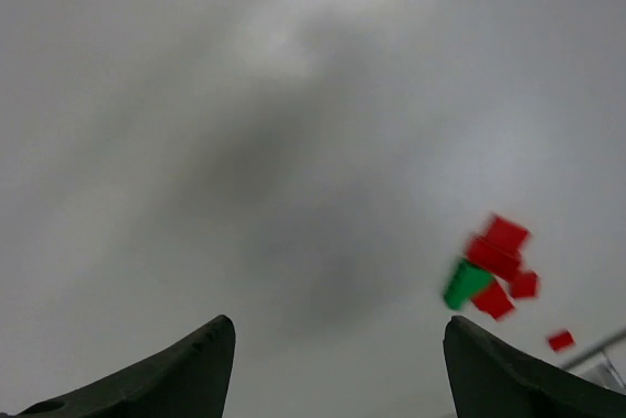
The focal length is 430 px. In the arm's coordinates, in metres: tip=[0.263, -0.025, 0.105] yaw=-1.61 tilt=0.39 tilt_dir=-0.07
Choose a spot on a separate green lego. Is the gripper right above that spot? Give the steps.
Separate green lego: pixel (471, 279)
Where the gripper would land: (335, 205)
Offset right in the picture: about 0.086 m
Offset up in the picture: about -0.048 m
Picture right, in the arm's axes = (cos(yaw), sin(yaw)) = (cos(-1.61), sin(-1.61)) = (-0.039, -0.999)
Picture up, in the arm's axes = (-sin(yaw), cos(yaw)) = (0.999, -0.039)
Move = offset right * picture right + offset up * picture up = 0.086 * (-0.039, -0.999) + (-0.048) * (0.999, -0.039) = (-0.051, -0.084) m
New position = tip + move = (0.263, -0.025) + (-0.051, -0.084) = (0.212, -0.109) m
Length of the move = sqrt((-0.051)^2 + (-0.084)^2) = 0.098 m
Lined up (within 0.02 m)? 0.098 >= 0.02, so no
